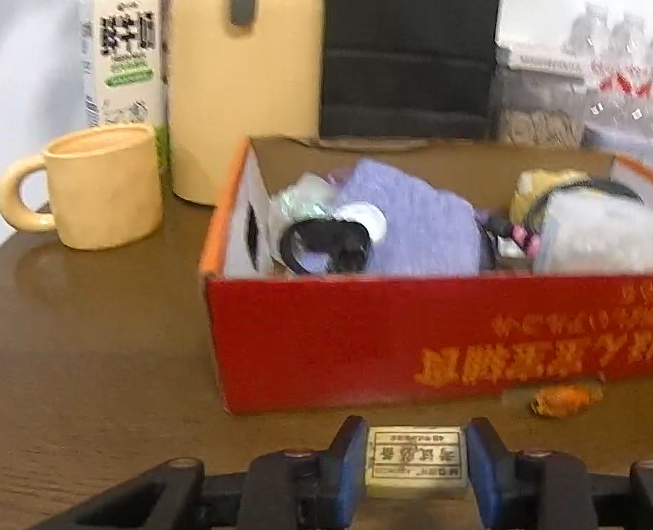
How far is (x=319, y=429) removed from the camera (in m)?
0.226

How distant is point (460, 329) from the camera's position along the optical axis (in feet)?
0.715

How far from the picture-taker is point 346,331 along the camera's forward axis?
0.214m

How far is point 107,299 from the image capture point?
1.068 feet

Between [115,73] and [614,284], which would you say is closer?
[614,284]

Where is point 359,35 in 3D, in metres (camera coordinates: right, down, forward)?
(0.028, -0.249, 0.535)

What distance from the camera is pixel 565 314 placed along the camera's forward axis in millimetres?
219

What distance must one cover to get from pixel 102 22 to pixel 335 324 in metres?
0.423

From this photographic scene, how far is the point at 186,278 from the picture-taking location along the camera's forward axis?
1.139 feet

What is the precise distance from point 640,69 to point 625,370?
544 millimetres

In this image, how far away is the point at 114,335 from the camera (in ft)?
0.948

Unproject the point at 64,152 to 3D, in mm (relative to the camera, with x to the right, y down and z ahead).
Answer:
(-223, -95, 402)

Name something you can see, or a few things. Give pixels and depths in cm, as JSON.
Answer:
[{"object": "red cardboard box", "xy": [493, 336], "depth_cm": 22.2}, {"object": "brown wooden table", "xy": [32, 393], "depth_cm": 24.2}, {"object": "white container", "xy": [607, 241], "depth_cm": 23.5}, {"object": "yellow mug", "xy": [100, 184], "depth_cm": 36.9}, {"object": "purple cloth", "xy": [415, 230], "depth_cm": 29.8}, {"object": "milk carton", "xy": [123, 46], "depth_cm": 47.4}]

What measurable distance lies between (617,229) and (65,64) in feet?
2.309

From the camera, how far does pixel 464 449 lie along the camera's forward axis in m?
0.132

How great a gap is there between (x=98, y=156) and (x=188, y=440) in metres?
0.233

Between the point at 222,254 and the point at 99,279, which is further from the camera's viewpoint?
the point at 99,279

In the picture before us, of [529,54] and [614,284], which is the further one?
[529,54]
